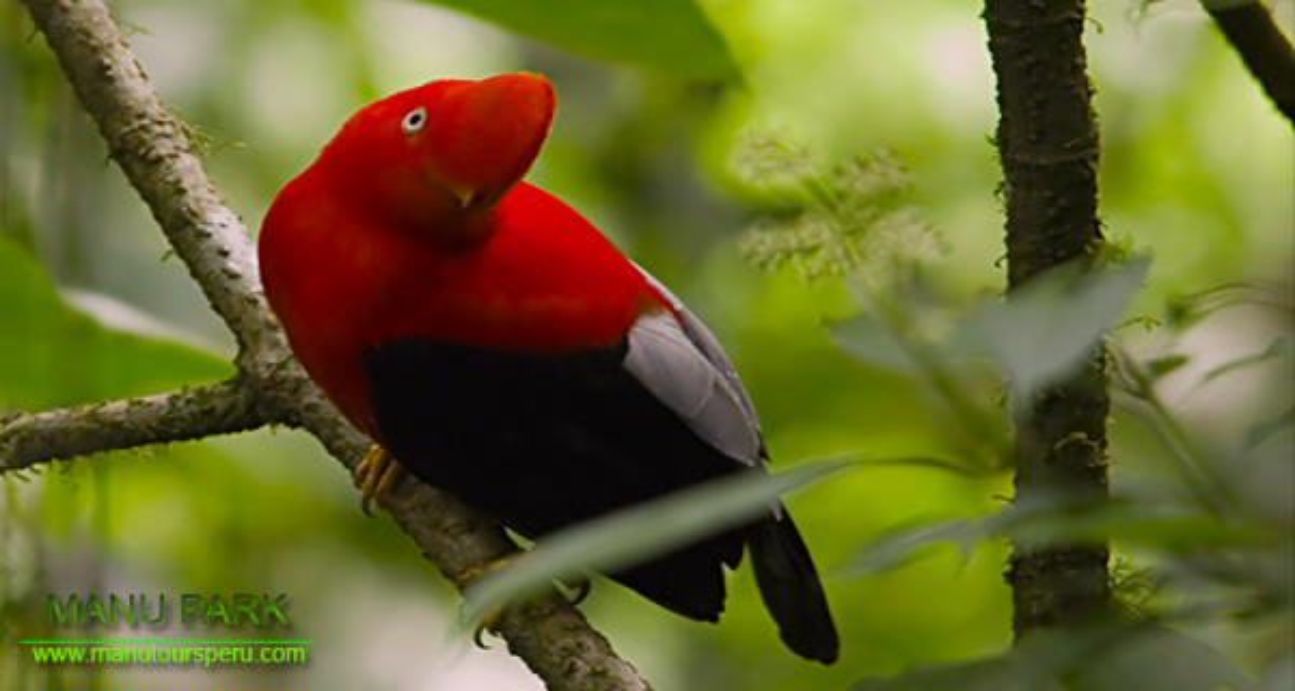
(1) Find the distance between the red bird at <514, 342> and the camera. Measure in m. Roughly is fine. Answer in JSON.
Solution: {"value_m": 0.61}
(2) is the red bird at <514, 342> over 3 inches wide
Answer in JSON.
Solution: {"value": true}
